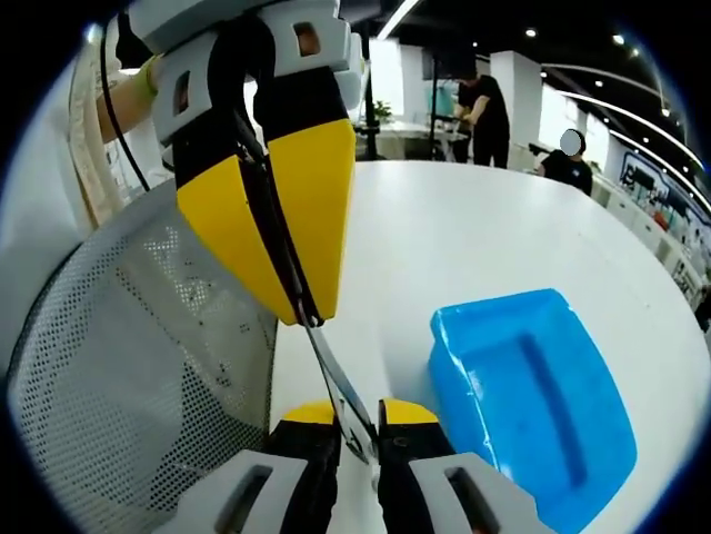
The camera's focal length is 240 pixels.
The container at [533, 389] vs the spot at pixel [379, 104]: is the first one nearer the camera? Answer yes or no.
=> yes
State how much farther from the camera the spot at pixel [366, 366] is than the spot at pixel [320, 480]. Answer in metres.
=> around 0.123 m
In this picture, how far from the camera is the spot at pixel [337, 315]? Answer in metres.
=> around 0.212 m
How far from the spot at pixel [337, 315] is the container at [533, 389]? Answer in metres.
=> around 0.185 m
